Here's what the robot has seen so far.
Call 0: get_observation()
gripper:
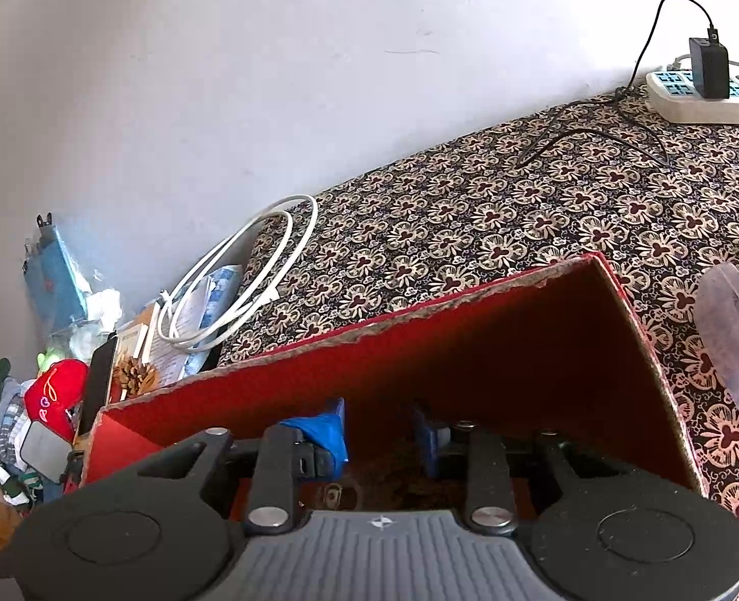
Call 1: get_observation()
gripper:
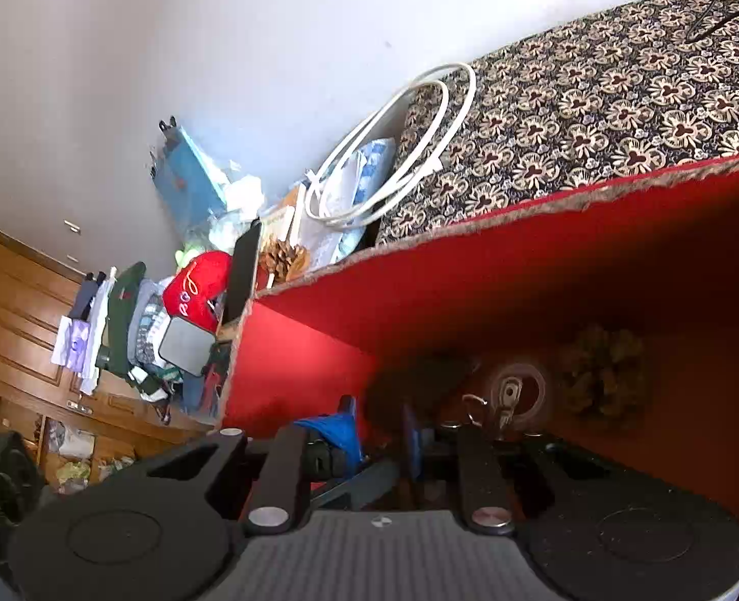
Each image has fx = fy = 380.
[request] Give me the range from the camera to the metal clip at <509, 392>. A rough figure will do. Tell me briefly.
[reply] Looks like 20 centimetres.
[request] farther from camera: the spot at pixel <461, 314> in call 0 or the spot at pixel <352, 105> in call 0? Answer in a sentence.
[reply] The spot at pixel <352, 105> in call 0 is more distant.
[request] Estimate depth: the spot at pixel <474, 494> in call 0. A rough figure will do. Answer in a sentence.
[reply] The depth is 6 centimetres.
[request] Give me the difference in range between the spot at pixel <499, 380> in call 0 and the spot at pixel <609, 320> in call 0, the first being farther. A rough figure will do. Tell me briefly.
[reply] Just about 5 centimetres.
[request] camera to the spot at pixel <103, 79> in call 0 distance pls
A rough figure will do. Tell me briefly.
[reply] Around 38 centimetres.
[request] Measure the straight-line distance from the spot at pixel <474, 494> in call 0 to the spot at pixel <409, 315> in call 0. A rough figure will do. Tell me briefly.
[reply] Around 8 centimetres.
